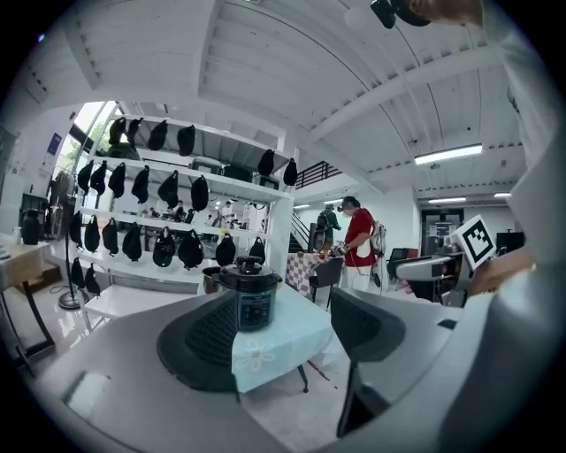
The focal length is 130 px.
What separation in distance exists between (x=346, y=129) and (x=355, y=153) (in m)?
0.753

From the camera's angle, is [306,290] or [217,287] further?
[306,290]

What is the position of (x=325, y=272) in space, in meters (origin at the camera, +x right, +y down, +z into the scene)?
(0.539, 0.628, 1.654)

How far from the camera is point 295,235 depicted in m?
5.468

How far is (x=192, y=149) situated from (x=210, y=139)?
0.313 m

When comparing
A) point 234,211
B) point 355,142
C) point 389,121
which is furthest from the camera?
point 234,211

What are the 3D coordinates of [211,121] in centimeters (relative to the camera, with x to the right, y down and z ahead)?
(-166.6, -237.2, 238.5)

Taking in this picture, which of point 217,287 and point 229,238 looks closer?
point 217,287

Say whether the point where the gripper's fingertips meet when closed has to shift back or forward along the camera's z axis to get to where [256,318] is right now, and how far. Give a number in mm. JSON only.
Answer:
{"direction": "forward", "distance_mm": 313}

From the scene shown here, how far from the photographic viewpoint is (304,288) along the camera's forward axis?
1427 mm

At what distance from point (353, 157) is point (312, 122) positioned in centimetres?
135.4

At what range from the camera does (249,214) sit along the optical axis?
5.450 m

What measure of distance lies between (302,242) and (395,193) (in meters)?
3.635

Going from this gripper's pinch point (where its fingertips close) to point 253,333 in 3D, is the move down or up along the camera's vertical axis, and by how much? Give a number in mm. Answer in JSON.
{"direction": "down", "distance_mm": 361}

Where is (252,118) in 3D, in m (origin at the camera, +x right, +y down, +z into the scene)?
(-0.469, -1.565, 1.620)

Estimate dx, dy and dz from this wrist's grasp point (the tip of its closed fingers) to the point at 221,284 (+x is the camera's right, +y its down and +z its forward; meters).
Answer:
(-0.243, 0.169, 0.339)

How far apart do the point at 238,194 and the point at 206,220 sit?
4.529m

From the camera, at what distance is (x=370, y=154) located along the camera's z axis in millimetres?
2371

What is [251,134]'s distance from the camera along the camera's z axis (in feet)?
9.125

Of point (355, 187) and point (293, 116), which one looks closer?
point (293, 116)

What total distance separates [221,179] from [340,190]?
4.175 m

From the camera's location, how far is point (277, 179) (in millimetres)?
1461

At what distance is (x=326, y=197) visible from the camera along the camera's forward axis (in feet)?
16.484

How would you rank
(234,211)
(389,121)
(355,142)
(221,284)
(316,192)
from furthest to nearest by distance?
(234,211)
(316,192)
(355,142)
(389,121)
(221,284)

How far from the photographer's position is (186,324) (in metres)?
0.042

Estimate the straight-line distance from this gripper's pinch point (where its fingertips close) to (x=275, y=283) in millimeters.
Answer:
445

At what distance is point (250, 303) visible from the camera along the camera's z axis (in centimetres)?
41.6
